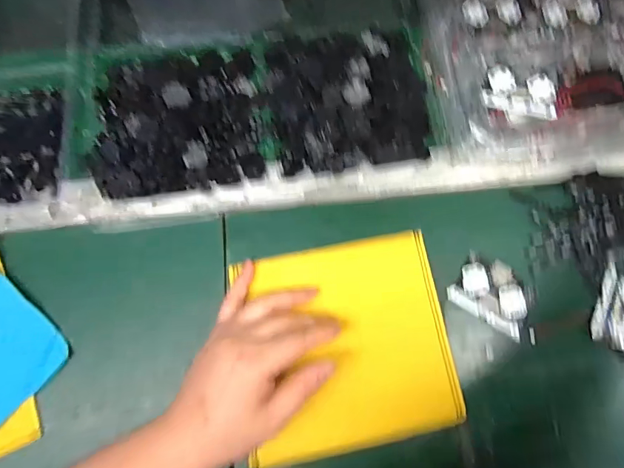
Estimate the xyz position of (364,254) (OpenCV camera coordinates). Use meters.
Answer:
(0.048, 0.017, 0.370)

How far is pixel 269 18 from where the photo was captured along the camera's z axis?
1.345 ft

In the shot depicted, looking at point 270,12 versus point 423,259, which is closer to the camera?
point 423,259

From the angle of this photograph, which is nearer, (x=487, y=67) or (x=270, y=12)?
(x=487, y=67)

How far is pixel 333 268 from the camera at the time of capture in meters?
0.366

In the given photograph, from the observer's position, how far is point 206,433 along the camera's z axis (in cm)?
28.8

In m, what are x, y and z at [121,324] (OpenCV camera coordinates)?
(-0.159, 0.074, 0.375)

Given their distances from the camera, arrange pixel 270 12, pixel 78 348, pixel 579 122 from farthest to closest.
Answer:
pixel 270 12
pixel 78 348
pixel 579 122

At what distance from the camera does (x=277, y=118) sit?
0.379 meters

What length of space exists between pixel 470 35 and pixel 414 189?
15.1cm

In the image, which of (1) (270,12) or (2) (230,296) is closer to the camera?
(2) (230,296)

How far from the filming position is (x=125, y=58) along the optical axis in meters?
0.414

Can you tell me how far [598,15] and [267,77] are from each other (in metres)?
0.323

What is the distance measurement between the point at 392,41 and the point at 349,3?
0.067m

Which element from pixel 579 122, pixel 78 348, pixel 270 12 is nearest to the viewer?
pixel 579 122

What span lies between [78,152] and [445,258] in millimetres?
340

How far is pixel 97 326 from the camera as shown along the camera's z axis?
37.4 centimetres

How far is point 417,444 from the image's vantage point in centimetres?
33.9

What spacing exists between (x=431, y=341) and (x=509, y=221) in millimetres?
130

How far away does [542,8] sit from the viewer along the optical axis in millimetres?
360

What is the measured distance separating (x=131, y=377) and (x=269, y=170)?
206 millimetres

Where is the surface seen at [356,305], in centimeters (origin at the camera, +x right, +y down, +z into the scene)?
(3.9, 6.0, 36.1)

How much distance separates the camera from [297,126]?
374mm
